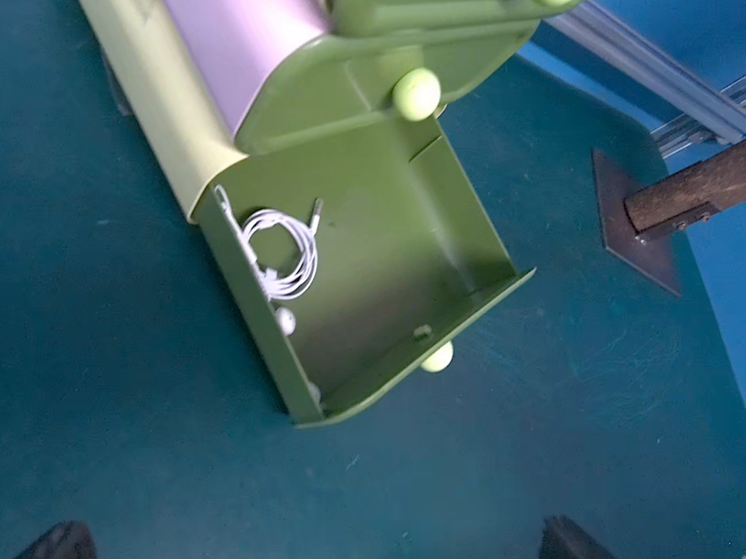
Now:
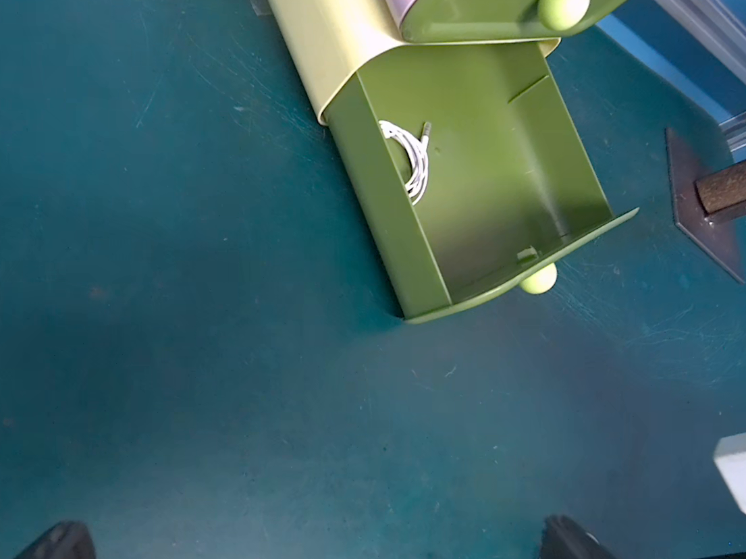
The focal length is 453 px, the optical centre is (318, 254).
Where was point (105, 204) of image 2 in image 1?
out of view
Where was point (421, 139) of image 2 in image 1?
[310, 220]
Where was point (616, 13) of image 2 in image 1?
[530, 42]
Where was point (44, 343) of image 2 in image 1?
out of view
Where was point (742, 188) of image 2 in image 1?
[667, 206]
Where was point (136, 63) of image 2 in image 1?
out of view
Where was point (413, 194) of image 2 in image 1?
[301, 282]
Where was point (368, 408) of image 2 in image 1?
[254, 525]
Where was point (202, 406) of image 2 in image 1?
out of view
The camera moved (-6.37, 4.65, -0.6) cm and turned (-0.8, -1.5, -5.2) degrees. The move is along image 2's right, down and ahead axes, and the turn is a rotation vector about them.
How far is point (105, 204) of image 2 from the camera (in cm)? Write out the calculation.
Match in image 1: out of view, so can't triangulate
Estimated depth ~ 20.4 cm
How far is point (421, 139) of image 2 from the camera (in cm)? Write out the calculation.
Match in image 1: (310, 220)
Lens distortion: small
With the camera's turn undone = (310, 220) rotated by (0.8, 1.5, 5.2) degrees = (325, 214)
Parallax in x = 325 - 421 = -96 px
Pixels from centre = 325 - 318 = 7 px
Depth = (focal length * move right - pixels from centre * move ahead) / parallax = (453 * (-6.37) - 7 * (-0.6)) / (-96) = (-2885.61 - (-4.2)) / (-96) = -2881.41 / (-96) = 30.0 cm
